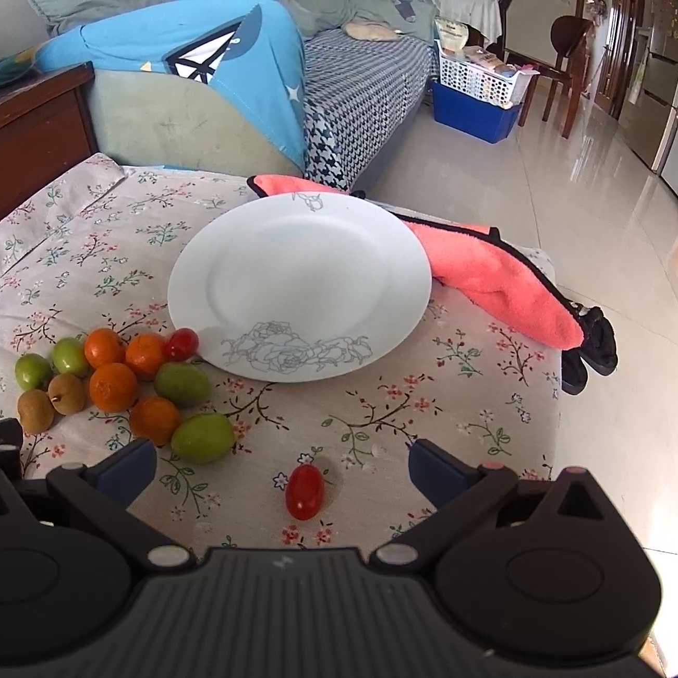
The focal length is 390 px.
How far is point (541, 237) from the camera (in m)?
0.927
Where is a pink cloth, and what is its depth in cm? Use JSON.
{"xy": [471, 259], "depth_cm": 28.2}
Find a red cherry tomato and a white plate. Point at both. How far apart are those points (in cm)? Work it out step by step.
Red cherry tomato: at (306, 483), depth ≈ 20.1 cm
White plate: at (294, 286), depth ≈ 30.6 cm
Difference in the image plane ≈ 12.3 cm
Depth difference = 30.6 − 20.1 = 10.5 cm
Distance = √(difference in the image plane² + depth difference²) = √(12.3² + 10.5²) = 16.2 cm
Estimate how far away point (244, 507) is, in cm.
20.8
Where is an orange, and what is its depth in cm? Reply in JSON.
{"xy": [111, 389], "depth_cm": 23.0}
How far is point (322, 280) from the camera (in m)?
0.305
